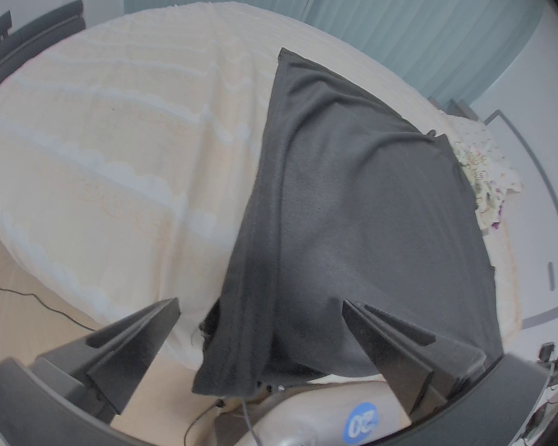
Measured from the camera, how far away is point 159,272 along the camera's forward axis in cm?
8.2

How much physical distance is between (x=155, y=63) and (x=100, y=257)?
0.232 m

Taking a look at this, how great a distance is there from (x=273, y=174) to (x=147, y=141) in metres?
0.096

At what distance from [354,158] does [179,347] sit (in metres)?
0.201

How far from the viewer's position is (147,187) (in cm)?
9.2

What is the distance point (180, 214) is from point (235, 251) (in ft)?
0.127

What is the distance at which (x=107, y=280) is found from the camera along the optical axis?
2.77 inches

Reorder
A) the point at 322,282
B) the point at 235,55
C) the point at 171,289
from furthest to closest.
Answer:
the point at 235,55 > the point at 322,282 > the point at 171,289

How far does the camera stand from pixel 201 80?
0.486 ft

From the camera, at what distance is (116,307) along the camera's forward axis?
7.0 centimetres

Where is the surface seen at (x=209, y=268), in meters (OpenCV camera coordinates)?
(-0.037, 0.025, 0.092)

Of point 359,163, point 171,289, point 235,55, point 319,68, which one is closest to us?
point 171,289

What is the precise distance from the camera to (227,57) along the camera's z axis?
184 mm

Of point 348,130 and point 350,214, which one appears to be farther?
point 348,130

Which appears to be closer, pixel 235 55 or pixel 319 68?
pixel 235 55

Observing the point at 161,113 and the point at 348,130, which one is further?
the point at 348,130

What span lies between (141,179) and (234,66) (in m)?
0.196

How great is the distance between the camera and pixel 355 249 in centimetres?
13.0

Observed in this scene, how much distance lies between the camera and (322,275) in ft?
0.371

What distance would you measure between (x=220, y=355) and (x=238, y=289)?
0.126ft

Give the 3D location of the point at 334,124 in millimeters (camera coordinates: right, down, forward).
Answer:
(61, -105, 176)

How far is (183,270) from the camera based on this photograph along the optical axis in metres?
0.086

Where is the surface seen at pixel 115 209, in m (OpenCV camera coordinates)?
(-0.096, -0.007, 0.080)
